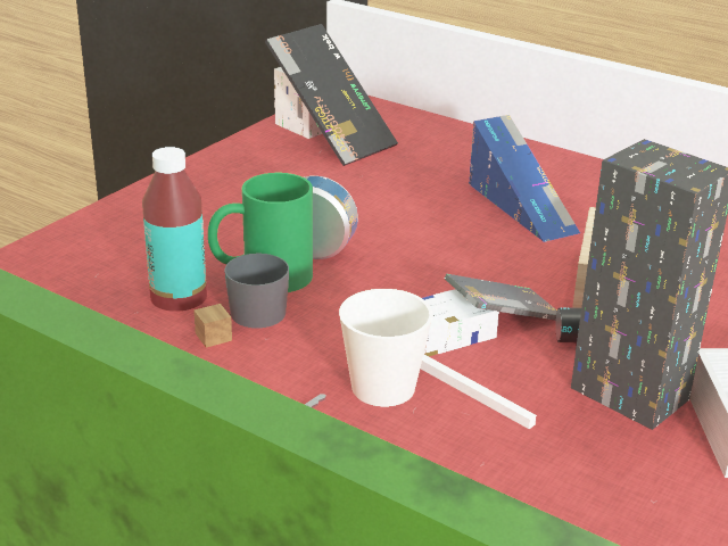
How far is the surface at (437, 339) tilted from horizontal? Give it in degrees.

90

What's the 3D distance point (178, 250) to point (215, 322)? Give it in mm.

83

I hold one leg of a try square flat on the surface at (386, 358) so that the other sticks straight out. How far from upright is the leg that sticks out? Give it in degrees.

81

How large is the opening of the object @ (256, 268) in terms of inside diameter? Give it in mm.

59

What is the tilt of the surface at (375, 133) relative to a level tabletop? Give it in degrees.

40

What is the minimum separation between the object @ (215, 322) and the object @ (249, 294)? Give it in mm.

13

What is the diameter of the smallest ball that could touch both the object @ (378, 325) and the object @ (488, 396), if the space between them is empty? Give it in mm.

16

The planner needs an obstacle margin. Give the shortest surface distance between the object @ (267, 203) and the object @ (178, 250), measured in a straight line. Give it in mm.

9

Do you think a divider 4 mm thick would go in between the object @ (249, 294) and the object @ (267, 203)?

Yep.

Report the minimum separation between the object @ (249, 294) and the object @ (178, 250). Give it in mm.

28

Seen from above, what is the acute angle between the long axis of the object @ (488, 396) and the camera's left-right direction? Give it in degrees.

44

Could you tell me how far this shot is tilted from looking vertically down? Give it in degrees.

60

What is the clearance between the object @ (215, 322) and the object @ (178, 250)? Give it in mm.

43

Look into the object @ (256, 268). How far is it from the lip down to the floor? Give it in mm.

43

